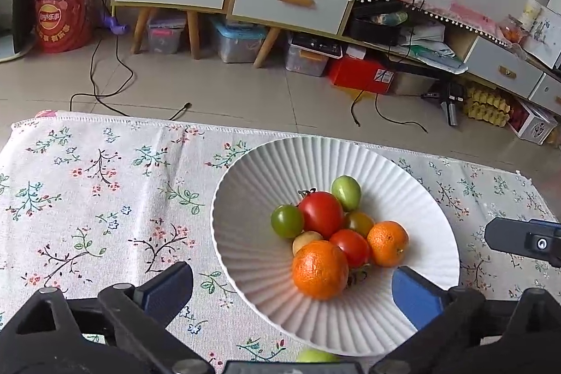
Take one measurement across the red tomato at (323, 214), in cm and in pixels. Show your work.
Real size ~ 3.2 cm
Endpoints: (304, 220), (342, 209)
Size in the image = sqrt((342 - 304)**2 + (220 - 209)**2) = 40 px
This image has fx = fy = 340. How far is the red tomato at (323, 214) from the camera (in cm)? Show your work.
Depth = focal length * real size / size in the image = 340 * 3.2 / 40 = 27.2 cm
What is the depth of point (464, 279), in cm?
31.1
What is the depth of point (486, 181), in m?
0.44
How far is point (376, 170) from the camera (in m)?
0.33
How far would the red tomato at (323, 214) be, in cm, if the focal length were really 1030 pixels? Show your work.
Depth = focal length * real size / size in the image = 1030 * 3.2 / 40 = 82.4 cm
